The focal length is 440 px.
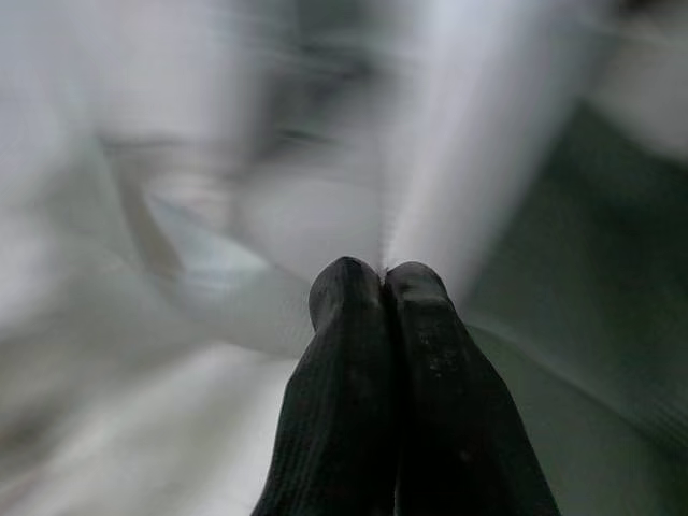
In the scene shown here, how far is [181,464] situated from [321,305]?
0.881 meters

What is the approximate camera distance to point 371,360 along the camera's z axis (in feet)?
0.204

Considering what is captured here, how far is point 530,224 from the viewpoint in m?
0.808

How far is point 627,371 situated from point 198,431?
2.696 feet

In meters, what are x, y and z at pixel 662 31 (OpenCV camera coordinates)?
(0.617, -0.426, 0.829)

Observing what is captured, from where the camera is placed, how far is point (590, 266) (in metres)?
0.851

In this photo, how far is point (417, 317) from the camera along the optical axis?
71 mm

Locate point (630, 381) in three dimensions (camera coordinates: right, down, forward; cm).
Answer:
(54.8, 24.4, 81.6)

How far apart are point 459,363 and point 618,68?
106.6cm

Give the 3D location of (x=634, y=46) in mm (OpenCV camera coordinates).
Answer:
(584, -412, 857)

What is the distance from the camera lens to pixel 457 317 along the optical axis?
73 mm

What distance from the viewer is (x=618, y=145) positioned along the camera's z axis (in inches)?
37.67

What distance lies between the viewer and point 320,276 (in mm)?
94

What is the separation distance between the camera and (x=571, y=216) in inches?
35.31

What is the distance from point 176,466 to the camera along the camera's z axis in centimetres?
80.9
